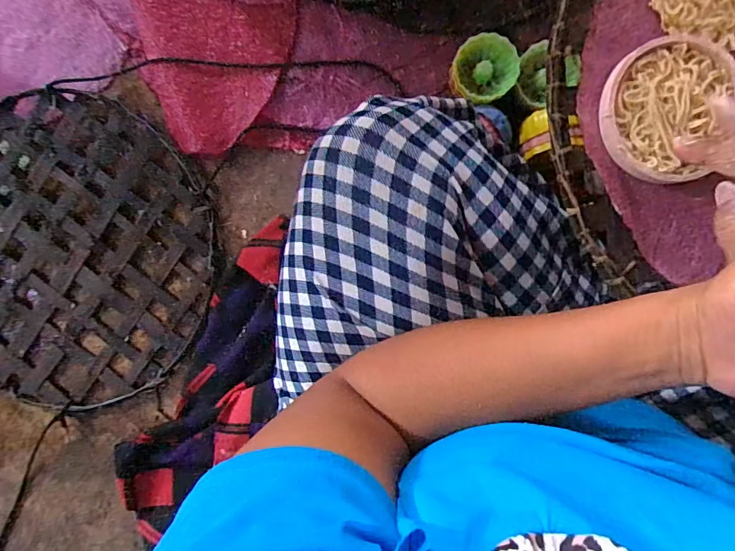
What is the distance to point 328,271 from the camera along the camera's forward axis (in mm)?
340

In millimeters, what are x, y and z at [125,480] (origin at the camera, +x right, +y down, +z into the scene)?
(-283, 239, 528)

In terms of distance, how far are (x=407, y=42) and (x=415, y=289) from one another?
1.012 ft

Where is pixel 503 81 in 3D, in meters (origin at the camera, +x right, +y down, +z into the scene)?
(0.137, -0.197, 0.481)

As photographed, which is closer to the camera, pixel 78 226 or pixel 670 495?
pixel 670 495

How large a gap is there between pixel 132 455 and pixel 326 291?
14.34 inches

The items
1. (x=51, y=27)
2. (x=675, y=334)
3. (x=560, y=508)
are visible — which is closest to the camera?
(x=560, y=508)

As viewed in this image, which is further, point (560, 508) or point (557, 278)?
point (557, 278)

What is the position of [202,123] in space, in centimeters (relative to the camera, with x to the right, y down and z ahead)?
(-18.4, -17.0, 51.0)

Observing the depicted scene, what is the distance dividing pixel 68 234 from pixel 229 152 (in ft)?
0.710

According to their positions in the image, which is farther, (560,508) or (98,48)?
(98,48)

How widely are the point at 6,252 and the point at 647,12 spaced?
25.86 inches

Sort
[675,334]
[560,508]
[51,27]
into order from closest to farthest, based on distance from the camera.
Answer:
[560,508] → [675,334] → [51,27]

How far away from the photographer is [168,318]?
1.748 ft

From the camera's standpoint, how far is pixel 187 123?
1.673 ft

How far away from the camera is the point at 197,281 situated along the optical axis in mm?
532

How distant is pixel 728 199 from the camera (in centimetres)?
27.9

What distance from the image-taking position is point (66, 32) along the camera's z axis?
0.508 meters

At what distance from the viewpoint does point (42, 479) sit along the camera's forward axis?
54.0 centimetres

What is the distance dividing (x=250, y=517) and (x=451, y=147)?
26.4 centimetres

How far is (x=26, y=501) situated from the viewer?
0.535 m

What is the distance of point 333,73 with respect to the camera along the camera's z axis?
0.511 m

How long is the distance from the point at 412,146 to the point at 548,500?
8.87 inches
